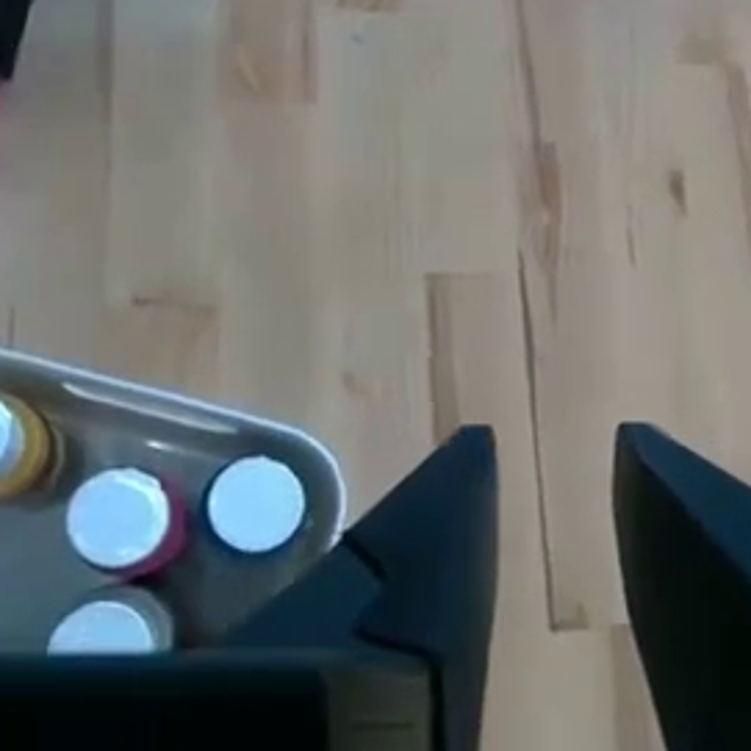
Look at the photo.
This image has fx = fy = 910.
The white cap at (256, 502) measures 27 millimetres across.
